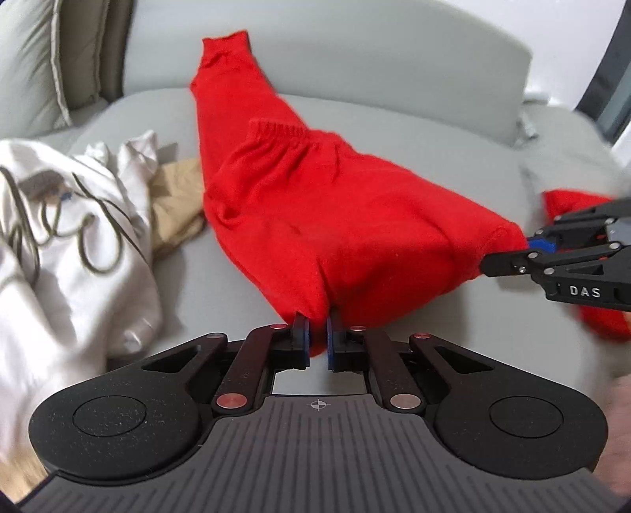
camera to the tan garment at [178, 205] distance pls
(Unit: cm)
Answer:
24.6 cm
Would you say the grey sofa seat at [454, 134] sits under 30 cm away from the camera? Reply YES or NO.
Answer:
NO
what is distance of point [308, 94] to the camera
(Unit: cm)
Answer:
49.4 cm
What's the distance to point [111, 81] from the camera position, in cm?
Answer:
43.3 cm
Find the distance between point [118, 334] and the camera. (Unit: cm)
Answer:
14.0 cm
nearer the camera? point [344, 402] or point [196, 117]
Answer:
point [344, 402]
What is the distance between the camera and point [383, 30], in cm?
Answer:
42.5 cm
